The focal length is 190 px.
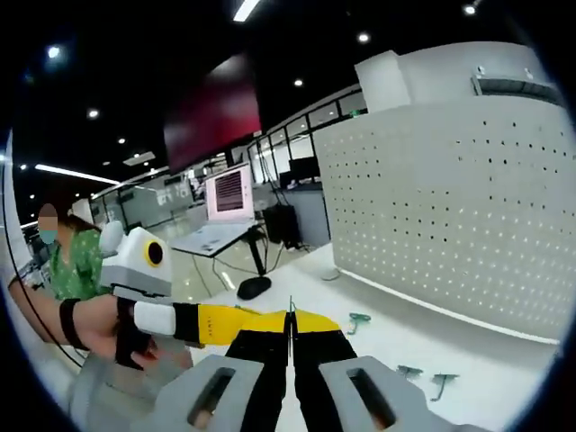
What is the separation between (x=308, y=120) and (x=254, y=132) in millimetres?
4109

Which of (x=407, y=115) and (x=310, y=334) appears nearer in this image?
(x=310, y=334)

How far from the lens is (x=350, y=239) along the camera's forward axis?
43.5cm

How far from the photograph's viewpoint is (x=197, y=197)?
16.698ft

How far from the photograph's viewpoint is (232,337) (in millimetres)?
95

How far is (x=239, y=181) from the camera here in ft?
2.44

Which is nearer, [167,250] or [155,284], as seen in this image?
[155,284]

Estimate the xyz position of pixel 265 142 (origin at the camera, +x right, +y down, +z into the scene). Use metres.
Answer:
(-0.847, -2.611, 5.777)

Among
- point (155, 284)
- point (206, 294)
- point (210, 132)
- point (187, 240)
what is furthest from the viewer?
point (206, 294)

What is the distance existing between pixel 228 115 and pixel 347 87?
12.009 feet

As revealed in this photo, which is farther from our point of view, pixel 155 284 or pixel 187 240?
pixel 187 240

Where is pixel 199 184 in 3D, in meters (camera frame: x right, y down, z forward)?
(-2.708, -1.119, 5.090)

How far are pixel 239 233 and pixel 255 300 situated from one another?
287 mm

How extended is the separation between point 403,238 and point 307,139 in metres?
4.73

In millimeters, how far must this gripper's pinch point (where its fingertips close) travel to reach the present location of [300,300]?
321

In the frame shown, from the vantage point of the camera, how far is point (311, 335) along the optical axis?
0.246 feet

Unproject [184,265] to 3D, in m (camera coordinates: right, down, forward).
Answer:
(-1.801, 0.733, 2.818)

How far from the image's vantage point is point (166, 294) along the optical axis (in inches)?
6.29

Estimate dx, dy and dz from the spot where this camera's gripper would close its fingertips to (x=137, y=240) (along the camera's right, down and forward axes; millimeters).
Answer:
(-153, -39, 5)

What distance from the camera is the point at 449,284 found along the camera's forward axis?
23.7cm

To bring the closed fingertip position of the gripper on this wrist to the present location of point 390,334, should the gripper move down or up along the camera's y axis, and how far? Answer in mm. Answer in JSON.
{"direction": "down", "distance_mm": 142}

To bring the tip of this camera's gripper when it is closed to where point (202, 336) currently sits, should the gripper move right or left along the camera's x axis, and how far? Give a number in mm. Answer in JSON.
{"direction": "left", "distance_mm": 65}

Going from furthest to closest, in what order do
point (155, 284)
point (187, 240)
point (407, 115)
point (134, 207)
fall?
1. point (134, 207)
2. point (187, 240)
3. point (407, 115)
4. point (155, 284)

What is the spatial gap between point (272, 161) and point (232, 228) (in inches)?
210.40

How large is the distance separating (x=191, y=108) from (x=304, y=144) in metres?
4.43

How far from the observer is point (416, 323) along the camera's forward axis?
25.9cm

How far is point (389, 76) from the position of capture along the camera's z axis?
171.5cm
